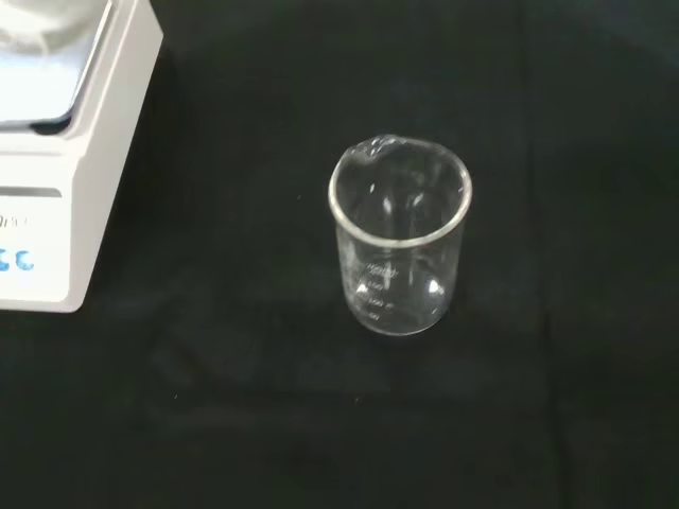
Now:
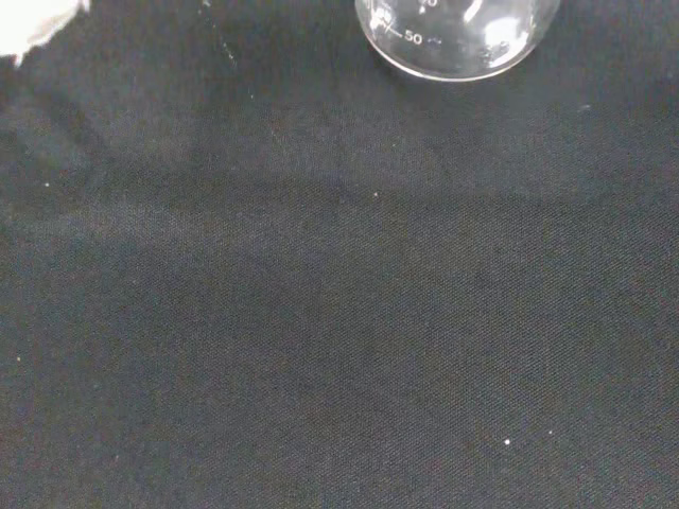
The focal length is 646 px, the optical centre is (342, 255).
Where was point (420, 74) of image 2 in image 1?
[382, 331]
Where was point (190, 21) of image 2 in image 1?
[255, 301]
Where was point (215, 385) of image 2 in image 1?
out of view
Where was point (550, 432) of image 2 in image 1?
out of view
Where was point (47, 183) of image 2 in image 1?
[173, 395]
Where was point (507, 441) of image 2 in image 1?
out of view
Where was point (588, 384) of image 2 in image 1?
out of view
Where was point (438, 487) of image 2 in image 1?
out of view
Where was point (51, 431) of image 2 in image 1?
out of view
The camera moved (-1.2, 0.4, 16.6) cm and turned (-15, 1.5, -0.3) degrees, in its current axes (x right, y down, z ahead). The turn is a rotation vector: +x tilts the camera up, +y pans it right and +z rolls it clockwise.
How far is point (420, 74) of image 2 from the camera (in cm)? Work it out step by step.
Same point in image 1: (382, 331)
Lens distortion: small
Without the rotation = (382, 331) rotated by (15, -1.5, 0.3) degrees = (365, 161)
Shift in y = 161 - 74 = 87 px
Pixels from centre = 161 - 255 = -94 px
Depth = (focal length * move down - pixels from centre * move ahead) / shift = (646 * 0.4 - (-94) * 16.6) / 87 = (258.4 - (-1560.4)) / 87 = 1818.8 / 87 = 20.9 cm
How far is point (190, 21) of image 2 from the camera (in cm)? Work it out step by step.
Same point in image 1: (255, 301)
Lens distortion: small
Without the rotation = (255, 301) rotated by (15, -1.5, 0.3) degrees = (236, 130)
Shift in y = 130 - 21 = 109 px
Pixels from centre = 130 - 255 = -125 px
Depth = (focal length * move down - pixels from centre * move ahead) / shift = (646 * 0.4 - (-125) * 16.6) / 109 = (258.4 - (-2075)) / 109 = 2333.4 / 109 = 21.4 cm
